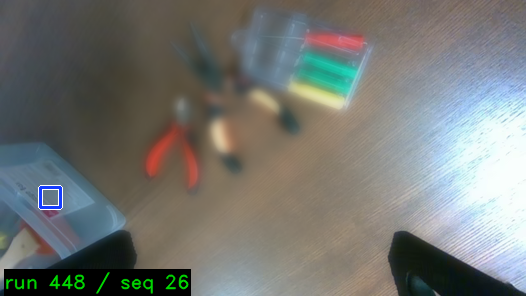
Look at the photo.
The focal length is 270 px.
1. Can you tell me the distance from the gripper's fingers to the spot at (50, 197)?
31.3 centimetres
